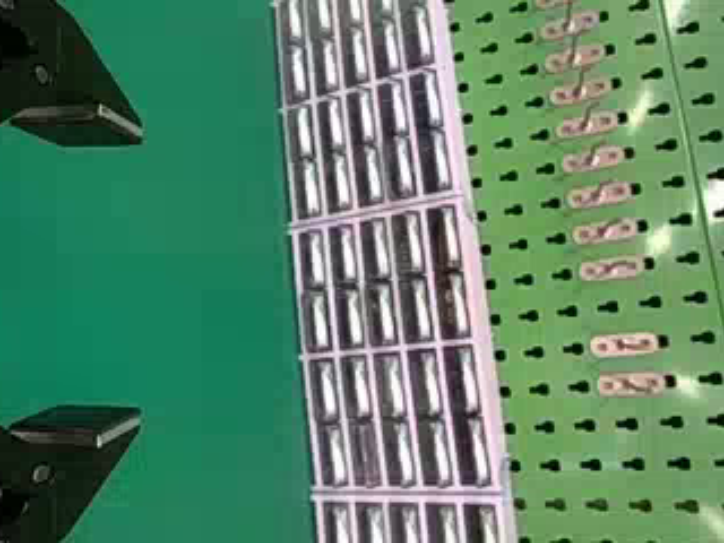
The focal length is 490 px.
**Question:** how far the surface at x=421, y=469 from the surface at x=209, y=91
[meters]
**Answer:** 0.476 m.

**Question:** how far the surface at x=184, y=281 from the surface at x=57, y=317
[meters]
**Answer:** 0.131 m.

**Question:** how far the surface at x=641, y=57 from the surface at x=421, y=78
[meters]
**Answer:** 0.311 m.

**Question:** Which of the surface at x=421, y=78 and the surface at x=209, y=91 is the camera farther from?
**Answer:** The surface at x=421, y=78.

